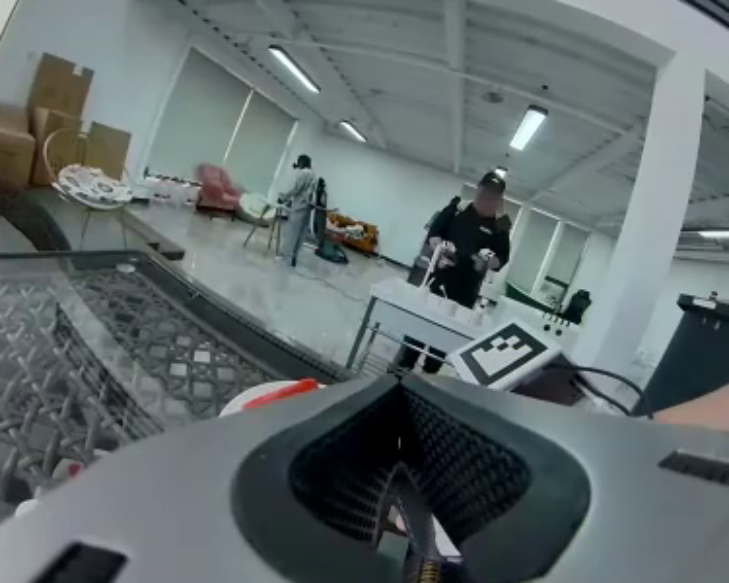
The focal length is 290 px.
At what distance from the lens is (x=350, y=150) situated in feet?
16.468

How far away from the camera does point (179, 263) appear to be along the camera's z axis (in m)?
2.586

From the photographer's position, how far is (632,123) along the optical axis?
1.783m

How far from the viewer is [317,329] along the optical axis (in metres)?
2.570

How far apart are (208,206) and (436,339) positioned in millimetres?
4554

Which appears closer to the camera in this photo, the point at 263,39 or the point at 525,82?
the point at 525,82

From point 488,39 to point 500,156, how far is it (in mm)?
2624

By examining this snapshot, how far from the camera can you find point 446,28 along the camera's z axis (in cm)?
160.0

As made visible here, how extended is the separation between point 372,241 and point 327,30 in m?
3.426

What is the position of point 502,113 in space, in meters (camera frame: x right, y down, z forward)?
(1.658, -2.117, 2.873)

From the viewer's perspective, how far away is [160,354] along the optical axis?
1.057ft

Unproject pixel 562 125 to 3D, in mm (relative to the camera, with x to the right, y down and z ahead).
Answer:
(2211, -1795, 2484)

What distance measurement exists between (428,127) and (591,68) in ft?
9.768

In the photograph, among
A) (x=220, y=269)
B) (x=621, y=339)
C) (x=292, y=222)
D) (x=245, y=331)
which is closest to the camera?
(x=245, y=331)

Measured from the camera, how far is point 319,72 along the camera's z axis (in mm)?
3483

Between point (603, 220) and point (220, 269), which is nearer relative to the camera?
point (220, 269)

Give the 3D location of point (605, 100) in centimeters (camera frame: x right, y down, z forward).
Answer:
(209.1, -159.2, 169.2)

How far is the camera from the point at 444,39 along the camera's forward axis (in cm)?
193.3

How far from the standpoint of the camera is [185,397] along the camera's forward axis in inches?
11.18

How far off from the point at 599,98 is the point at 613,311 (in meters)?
2.049

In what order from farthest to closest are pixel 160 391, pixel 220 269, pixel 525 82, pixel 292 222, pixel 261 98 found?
1. pixel 261 98
2. pixel 292 222
3. pixel 220 269
4. pixel 525 82
5. pixel 160 391

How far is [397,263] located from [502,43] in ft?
12.488

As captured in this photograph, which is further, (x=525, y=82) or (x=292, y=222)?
(x=292, y=222)
